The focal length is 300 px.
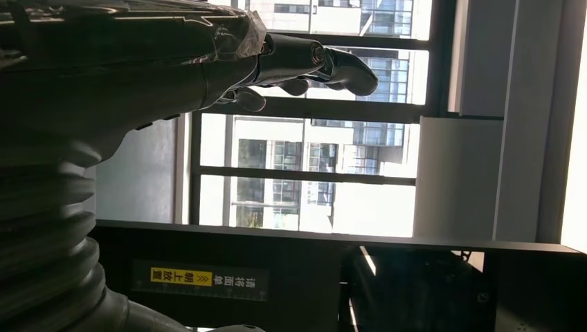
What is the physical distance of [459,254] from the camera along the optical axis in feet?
1.352

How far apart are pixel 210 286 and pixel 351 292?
8.24 inches

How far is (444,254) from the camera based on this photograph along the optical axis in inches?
16.26

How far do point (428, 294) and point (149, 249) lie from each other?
41.6cm

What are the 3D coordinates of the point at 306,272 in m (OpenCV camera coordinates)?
(0.019, 0.157, 0.428)

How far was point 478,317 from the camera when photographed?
1.330ft

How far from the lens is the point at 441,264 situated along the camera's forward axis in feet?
1.353

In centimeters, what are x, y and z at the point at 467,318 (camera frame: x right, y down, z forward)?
(23.9, 21.3, 40.6)

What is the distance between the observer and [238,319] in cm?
44.4

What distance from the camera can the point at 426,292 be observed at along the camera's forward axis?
41.3cm

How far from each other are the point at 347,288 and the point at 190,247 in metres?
0.239

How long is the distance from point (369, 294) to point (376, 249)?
2.55 inches

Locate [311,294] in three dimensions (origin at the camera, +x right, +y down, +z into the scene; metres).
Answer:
(0.026, 0.189, 0.428)

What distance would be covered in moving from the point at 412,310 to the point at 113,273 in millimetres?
458

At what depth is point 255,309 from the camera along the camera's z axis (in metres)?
0.439

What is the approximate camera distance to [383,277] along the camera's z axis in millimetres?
418

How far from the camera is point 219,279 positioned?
444 mm

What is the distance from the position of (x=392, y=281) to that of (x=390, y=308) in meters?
0.037
